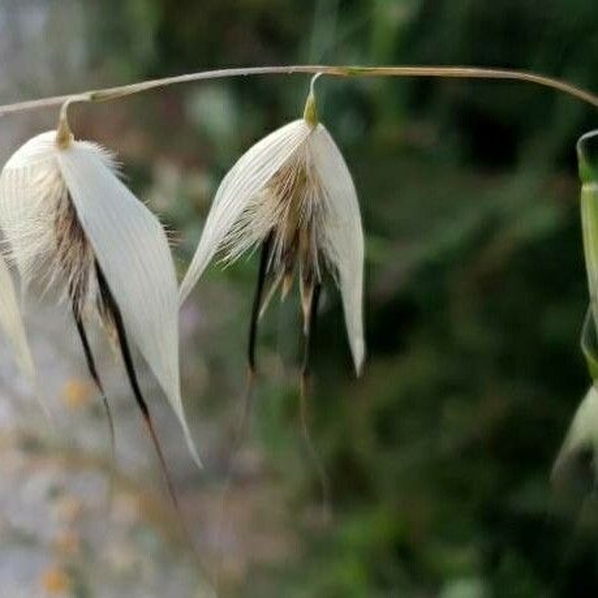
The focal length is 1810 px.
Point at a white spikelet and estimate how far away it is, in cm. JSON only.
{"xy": [292, 215], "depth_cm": 13.3}
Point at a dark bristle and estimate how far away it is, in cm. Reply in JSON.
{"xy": [137, 388], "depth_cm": 12.8}
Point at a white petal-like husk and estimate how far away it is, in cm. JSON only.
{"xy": [130, 262], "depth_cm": 12.5}
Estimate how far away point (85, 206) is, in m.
0.124
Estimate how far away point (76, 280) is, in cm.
13.1
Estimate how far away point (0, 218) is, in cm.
12.7
